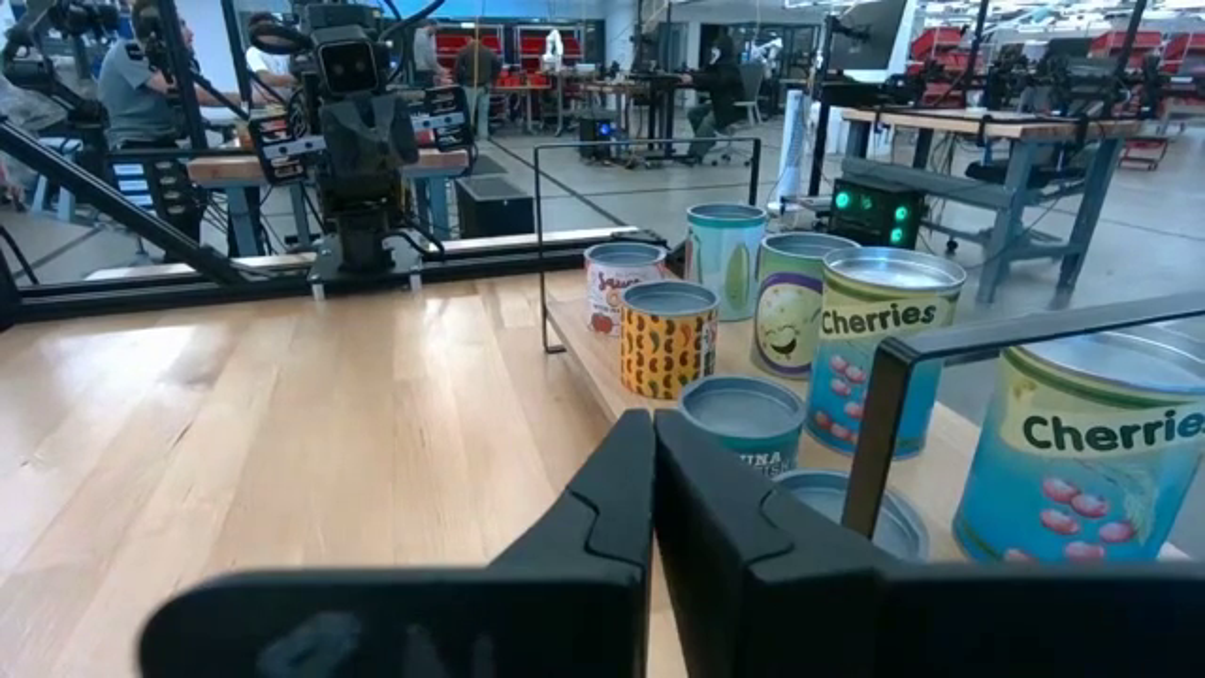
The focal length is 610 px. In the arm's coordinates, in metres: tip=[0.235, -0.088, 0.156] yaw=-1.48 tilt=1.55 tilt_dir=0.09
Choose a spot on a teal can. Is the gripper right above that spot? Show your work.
Teal can: at (725, 236)
Spot straight below the gripper: below the image
Gap right in the image ≈ 0.085 m
Gap up in the image ≈ 0.376 m
Image right, in the arm's axes = (cos(yaw), sin(yaw)) = (cos(-1.48), sin(-1.48)) = (0.091, -0.996)
Image up, in the arm's axes = (-sin(yaw), cos(yaw)) = (0.996, 0.091)
Move = gap right × image right + gap up × image up = 0.085 × (0.091, -0.996) + 0.376 × (0.996, 0.091) = (0.382, -0.050) m
New position = tip + move = (0.235, -0.088) + (0.382, -0.050) = (0.617, -0.138) m
Distance to move = √(0.382² + (-0.050)²) = 0.385 m
Lined up (within 0.02 m)? 0.385 ≥ 0.02, so no
